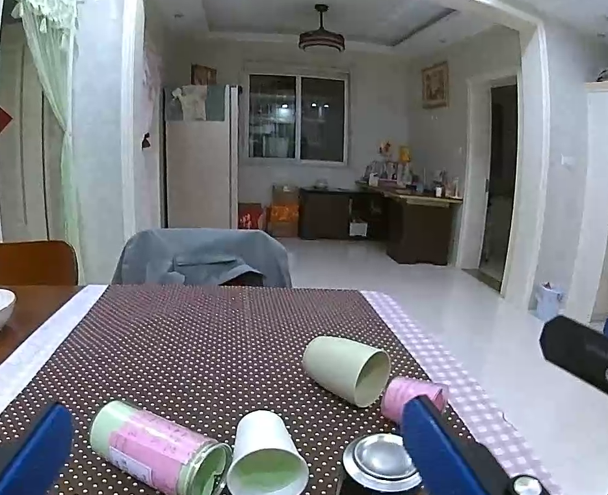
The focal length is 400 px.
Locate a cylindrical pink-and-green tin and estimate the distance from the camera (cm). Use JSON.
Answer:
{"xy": [160, 449], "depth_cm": 30.0}

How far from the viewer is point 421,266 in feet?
13.97

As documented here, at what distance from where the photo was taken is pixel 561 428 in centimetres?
154.4

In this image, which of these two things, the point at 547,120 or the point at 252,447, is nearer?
the point at 252,447

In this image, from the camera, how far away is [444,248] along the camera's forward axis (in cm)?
429.8

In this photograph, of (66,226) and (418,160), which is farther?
(418,160)

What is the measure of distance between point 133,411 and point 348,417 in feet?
0.88

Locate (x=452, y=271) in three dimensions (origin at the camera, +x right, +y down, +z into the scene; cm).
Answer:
(161.3, 22.8, 411.0)

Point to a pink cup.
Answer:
[408,392]

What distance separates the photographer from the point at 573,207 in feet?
9.56

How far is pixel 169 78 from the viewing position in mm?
3917

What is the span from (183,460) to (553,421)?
2.03m

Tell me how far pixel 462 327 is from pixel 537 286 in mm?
998

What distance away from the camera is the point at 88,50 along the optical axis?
2.10 metres

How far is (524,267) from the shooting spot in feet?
10.27

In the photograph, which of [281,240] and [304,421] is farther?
[281,240]

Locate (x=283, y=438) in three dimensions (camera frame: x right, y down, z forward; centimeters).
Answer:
(-1.5, 17.5, 34.0)

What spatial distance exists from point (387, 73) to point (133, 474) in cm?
570.0

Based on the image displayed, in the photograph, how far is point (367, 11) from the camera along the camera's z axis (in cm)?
367.9
